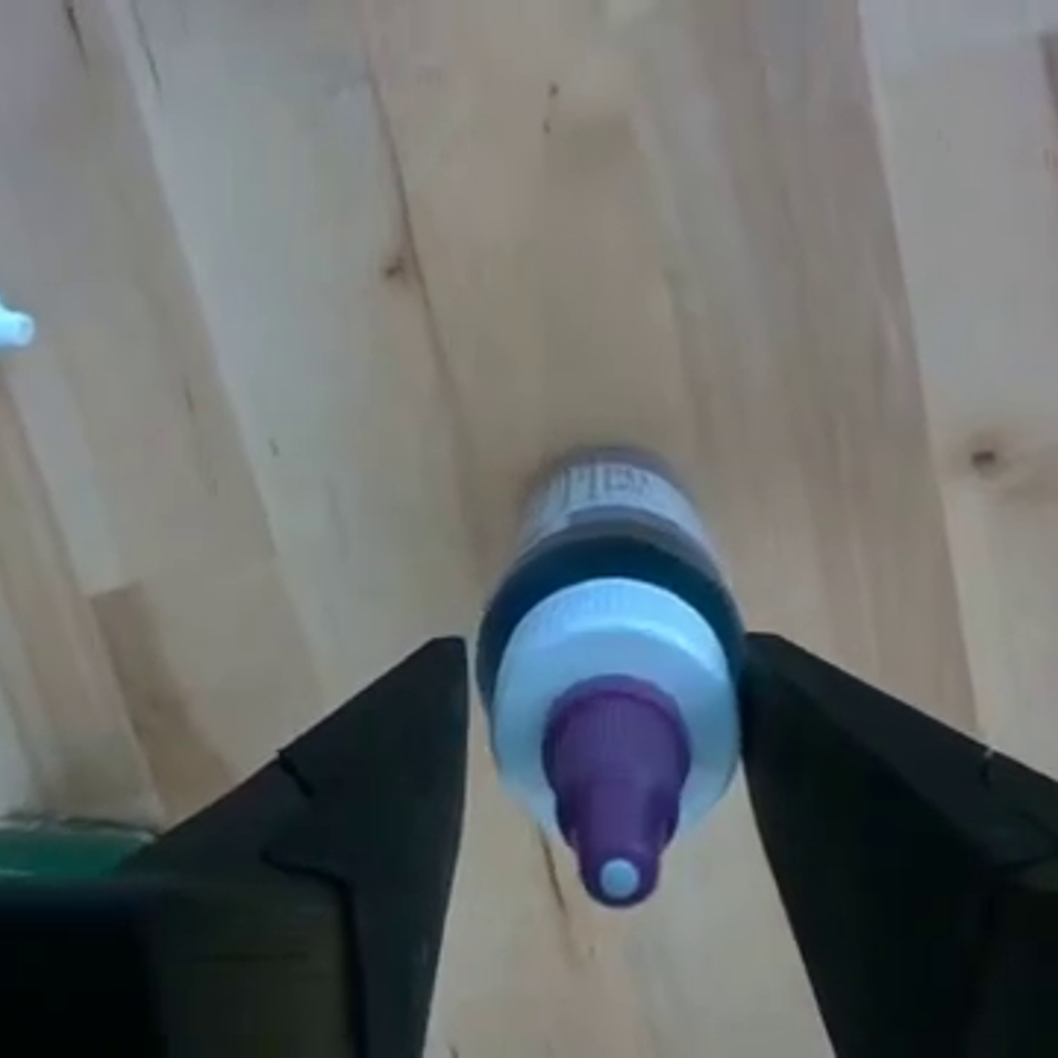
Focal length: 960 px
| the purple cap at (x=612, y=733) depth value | 9 centimetres |
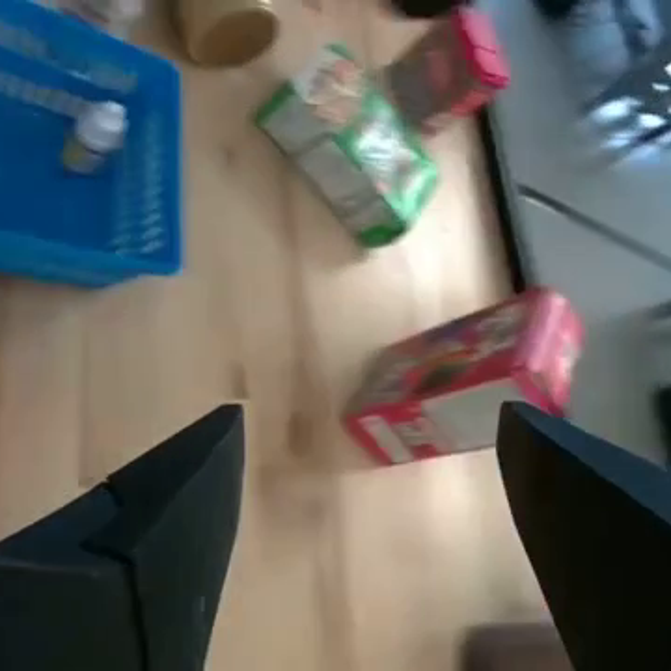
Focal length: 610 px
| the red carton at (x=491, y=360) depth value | 30 centimetres |
